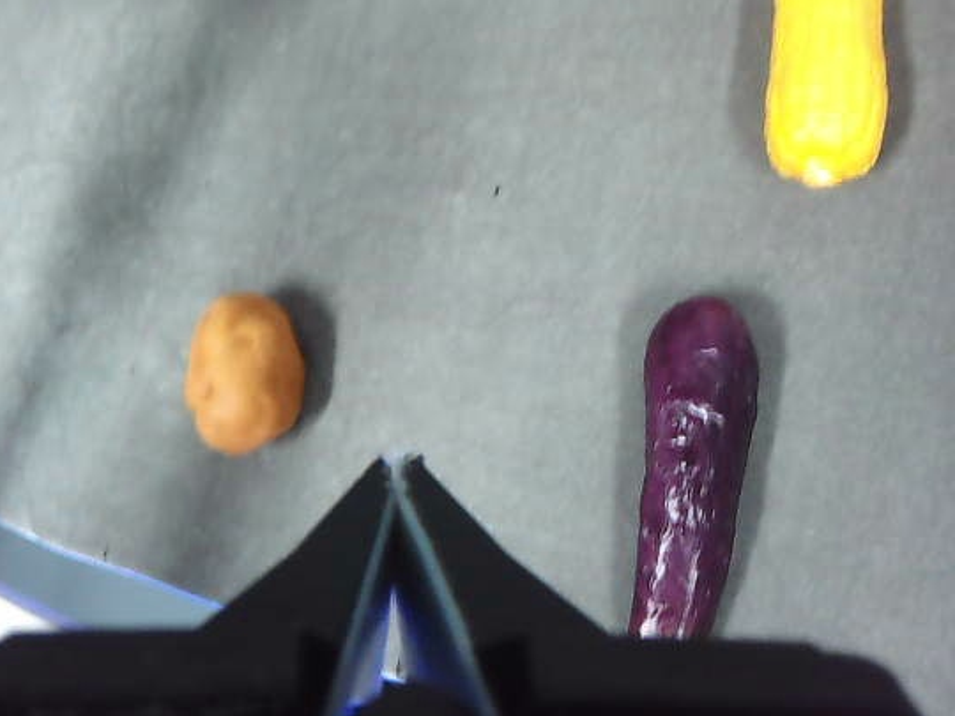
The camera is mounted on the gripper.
> Once the photo is flipped left to right, which side of the frame holds the yellow vegetable at x=826, y=94, right or left?
left
> In a left-to-right scan of the image, is the purple vegetable at x=701, y=365 met after or before the midpoint?
after
> In a top-to-bottom list of what's in the photo, would the yellow vegetable at x=826, y=94 be placed after the purple vegetable at x=701, y=365?
no
> To back away from the purple vegetable at x=701, y=365, should the gripper move toward the right or left side of the image?
left
